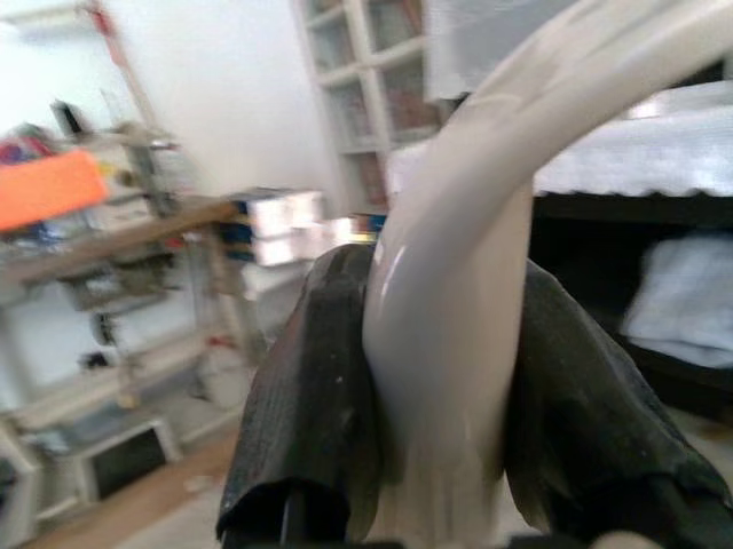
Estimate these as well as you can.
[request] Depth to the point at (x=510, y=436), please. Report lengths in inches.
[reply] about 2.6 in
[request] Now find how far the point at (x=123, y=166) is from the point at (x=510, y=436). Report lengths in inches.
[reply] about 50.8 in
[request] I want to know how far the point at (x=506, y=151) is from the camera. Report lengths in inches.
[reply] about 2.5 in
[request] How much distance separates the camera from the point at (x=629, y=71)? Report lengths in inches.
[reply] about 2.3 in
